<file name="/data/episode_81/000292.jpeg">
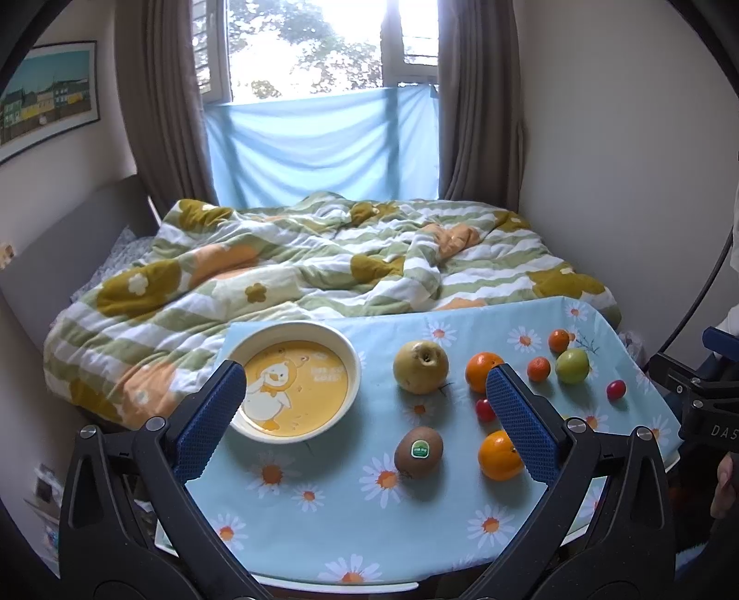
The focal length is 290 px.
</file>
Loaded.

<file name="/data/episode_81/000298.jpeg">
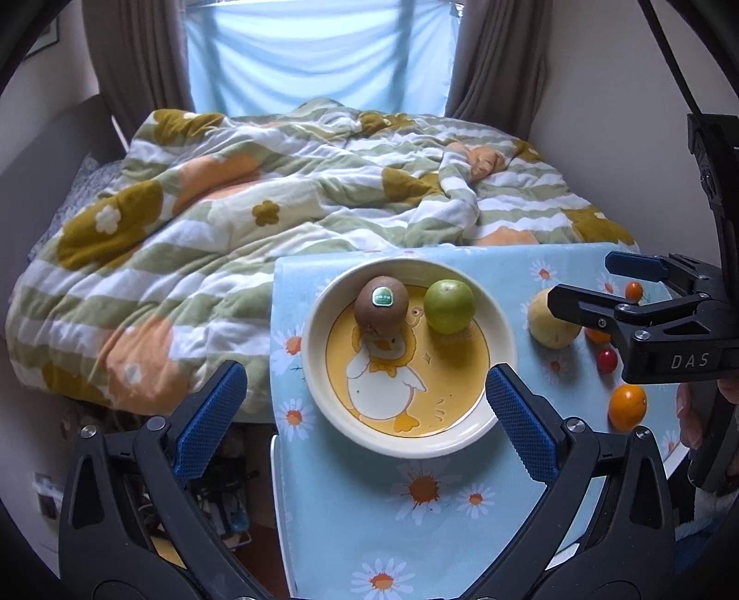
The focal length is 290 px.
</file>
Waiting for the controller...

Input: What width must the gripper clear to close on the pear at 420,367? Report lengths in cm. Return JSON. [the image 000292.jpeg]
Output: {"estimate_cm": 7.1}
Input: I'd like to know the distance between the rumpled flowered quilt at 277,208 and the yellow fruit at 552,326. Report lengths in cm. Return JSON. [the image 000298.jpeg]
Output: {"estimate_cm": 58.6}
